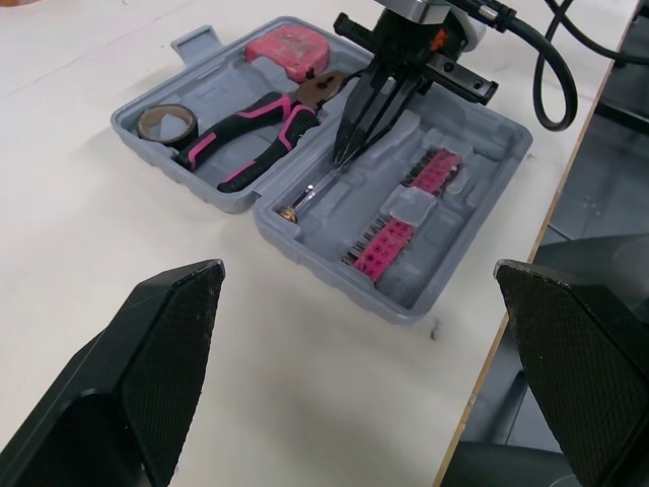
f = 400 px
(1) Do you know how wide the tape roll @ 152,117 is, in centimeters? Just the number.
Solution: 4.6
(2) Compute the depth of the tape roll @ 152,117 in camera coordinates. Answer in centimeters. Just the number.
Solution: 29.1
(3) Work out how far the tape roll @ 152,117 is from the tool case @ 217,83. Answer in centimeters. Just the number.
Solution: 6.1
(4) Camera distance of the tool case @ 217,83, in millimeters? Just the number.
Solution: 320
